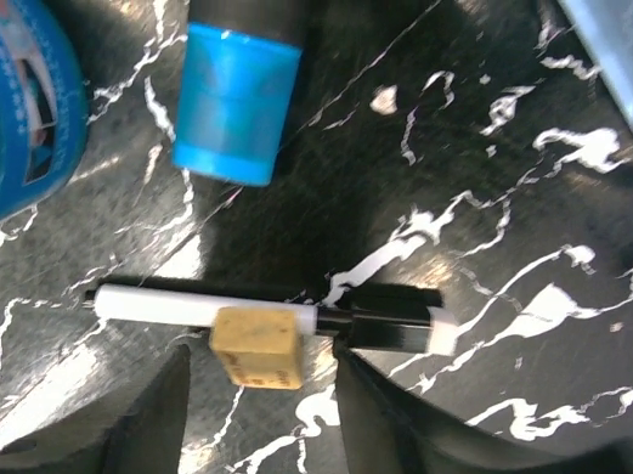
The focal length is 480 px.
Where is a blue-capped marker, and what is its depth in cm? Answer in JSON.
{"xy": [244, 43], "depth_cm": 10.3}
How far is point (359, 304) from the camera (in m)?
0.14
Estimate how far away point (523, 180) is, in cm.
12.7
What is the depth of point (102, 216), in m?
0.14
